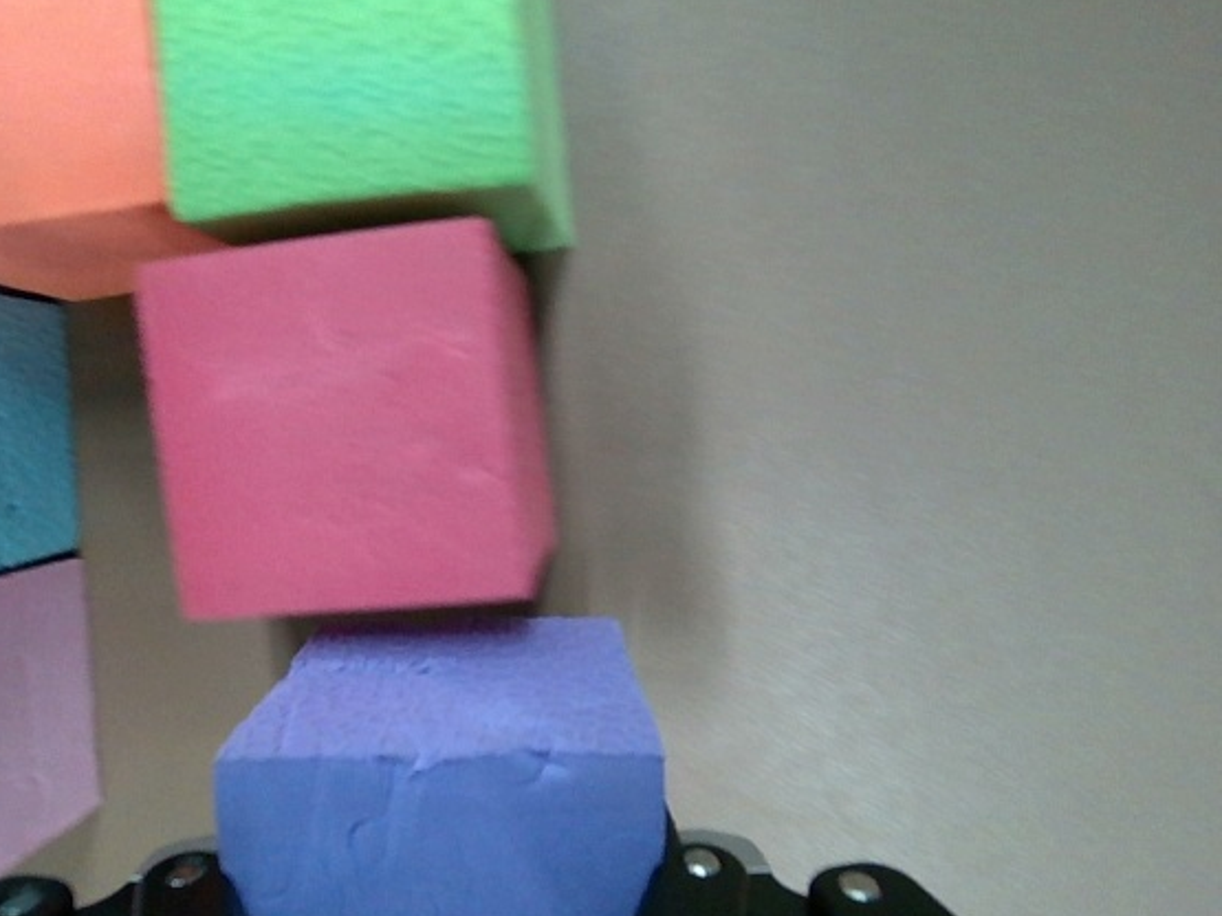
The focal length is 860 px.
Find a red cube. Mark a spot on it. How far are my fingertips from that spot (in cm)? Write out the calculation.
Where the fingertips would meet: at (466, 780), depth: about 16.4 cm
Red cube: at (340, 410), depth: about 13.3 cm
Ahead = object depth - fingertip depth = 13.3 - 16.4 = -3.1 cm
Right of the fingertips: about -1.8 cm
Down from the fingertips: about -6.9 cm
Straight-line distance = sqrt(ahead^2 + right^2 + down^2) = sqrt((-3.1)^2 + (-1.8)^2 + (-6.9)^2) = 7.8 cm
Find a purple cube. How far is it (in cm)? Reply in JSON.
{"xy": [443, 820], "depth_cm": 10.6}
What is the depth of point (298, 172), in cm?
13.1
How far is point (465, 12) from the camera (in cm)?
12.6
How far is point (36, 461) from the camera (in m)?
0.192
